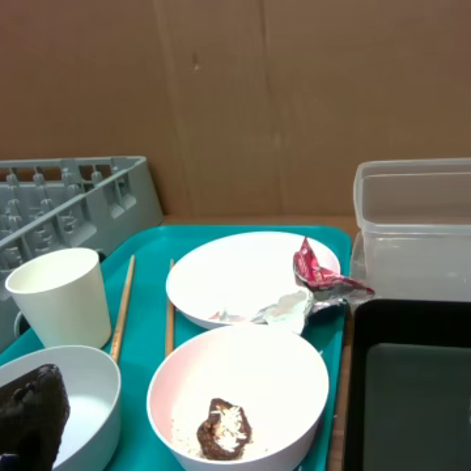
How far forward is the plate seen at (234, 274), measured from the fingertips along where the gripper points?
Answer: roughly 36.0cm
How far in front of the tool tip does the white cup sit along the tool axis, ignoring sideways offset?
Answer: roughly 22.5cm
Looking at the image, is the bowl seen at (251, 365) situated on the gripper's left or right?
Answer: left
